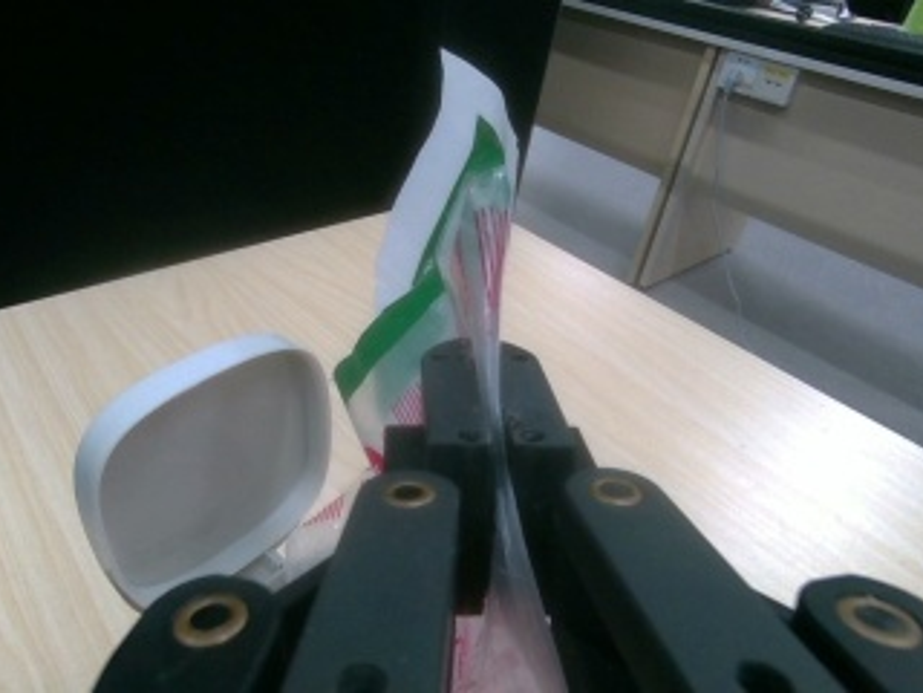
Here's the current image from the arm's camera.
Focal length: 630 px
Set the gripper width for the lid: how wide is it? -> 3.0 inches
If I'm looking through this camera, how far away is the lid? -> 6.7 inches
